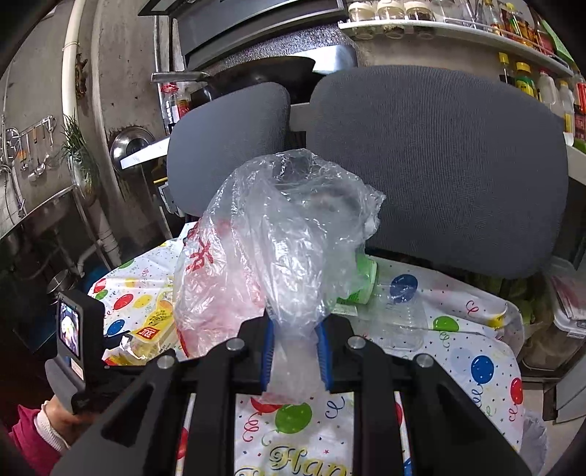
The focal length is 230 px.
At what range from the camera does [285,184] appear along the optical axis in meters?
0.135

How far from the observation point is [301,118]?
0.314 metres

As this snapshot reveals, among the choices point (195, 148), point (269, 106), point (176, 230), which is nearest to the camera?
point (269, 106)

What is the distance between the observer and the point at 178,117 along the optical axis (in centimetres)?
92.7

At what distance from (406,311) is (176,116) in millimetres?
1273

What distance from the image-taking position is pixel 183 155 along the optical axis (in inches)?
18.23

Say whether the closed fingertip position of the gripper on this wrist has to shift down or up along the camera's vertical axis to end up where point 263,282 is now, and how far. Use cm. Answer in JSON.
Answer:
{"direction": "up", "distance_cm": 2.0}

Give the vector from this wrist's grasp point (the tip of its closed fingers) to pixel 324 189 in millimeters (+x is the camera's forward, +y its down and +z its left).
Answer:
(3, -71, -18)

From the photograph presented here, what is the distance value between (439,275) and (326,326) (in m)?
0.285

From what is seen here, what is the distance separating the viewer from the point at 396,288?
32.3 cm

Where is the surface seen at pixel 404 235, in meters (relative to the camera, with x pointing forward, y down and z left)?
(0.271, -0.014, -0.147)

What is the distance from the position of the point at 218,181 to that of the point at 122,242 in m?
1.387

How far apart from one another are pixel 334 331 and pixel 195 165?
1.553 feet

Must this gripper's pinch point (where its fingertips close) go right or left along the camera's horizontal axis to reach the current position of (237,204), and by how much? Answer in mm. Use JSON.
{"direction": "left", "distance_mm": 34}

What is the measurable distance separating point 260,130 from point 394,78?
0.705ft

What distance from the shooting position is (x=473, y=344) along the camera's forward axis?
21.0cm

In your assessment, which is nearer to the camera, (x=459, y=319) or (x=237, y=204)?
(x=237, y=204)

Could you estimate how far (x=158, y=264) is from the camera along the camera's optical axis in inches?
18.41

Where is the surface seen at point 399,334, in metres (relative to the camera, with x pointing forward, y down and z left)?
(0.260, 0.116, -0.142)

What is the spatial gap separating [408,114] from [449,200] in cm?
11.5

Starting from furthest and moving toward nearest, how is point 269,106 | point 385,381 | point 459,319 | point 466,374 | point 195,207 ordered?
point 195,207, point 269,106, point 459,319, point 466,374, point 385,381

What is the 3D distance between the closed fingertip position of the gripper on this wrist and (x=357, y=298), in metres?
0.196

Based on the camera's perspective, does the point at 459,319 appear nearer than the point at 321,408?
No

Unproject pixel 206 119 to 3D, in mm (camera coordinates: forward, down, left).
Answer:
(402, -272, 184)

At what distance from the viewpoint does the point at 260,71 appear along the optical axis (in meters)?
0.491

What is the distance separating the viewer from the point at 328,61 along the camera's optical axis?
588 mm

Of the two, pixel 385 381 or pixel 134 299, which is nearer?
pixel 385 381
